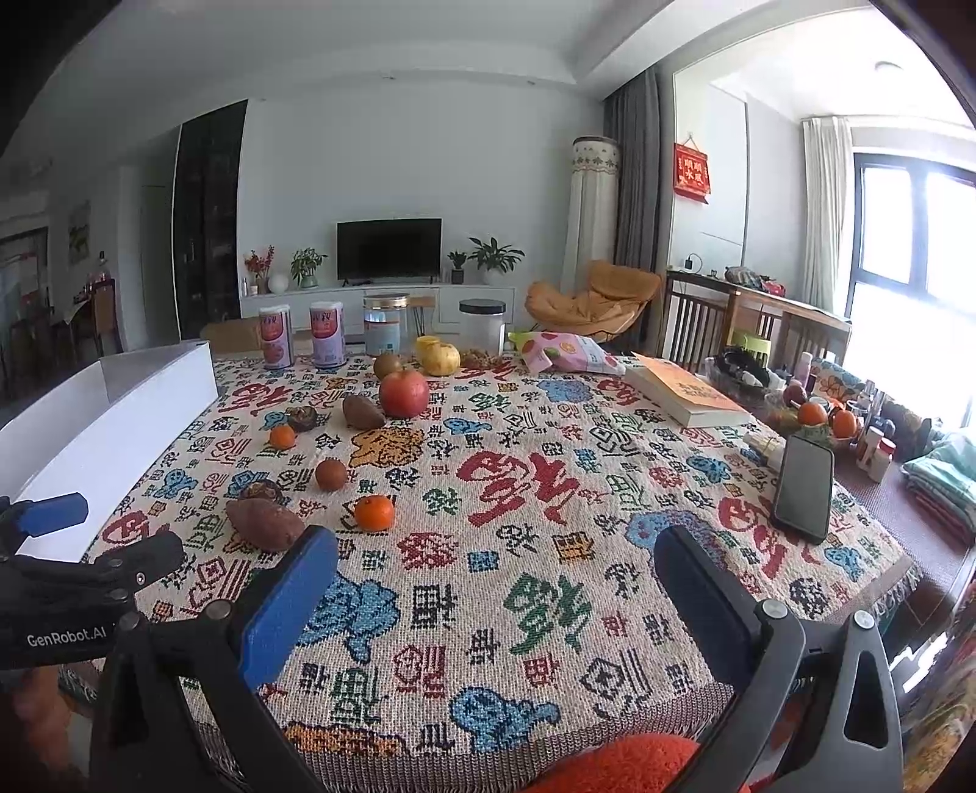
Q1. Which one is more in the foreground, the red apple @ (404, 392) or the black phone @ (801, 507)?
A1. The black phone

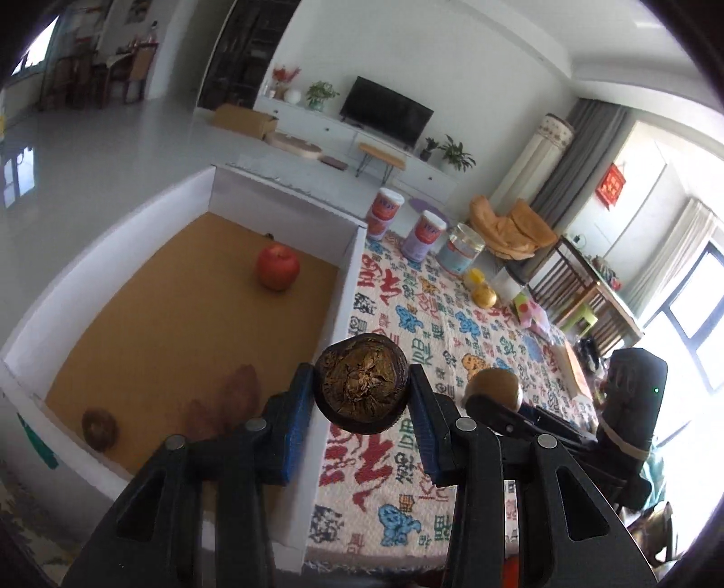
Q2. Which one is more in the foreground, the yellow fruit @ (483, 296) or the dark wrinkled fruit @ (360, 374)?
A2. The dark wrinkled fruit

